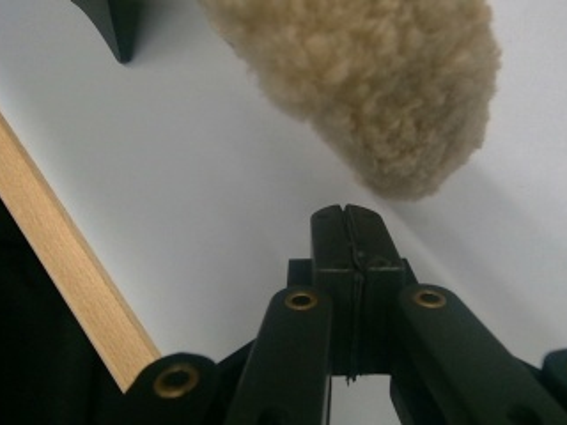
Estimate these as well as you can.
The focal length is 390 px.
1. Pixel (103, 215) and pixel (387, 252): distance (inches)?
4.9 in
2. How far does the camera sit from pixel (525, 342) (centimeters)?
14.1 cm
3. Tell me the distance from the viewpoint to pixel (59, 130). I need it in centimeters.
17.3 cm
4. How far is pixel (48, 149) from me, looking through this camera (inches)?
6.8 in
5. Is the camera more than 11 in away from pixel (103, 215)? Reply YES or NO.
NO
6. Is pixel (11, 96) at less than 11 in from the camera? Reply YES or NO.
YES
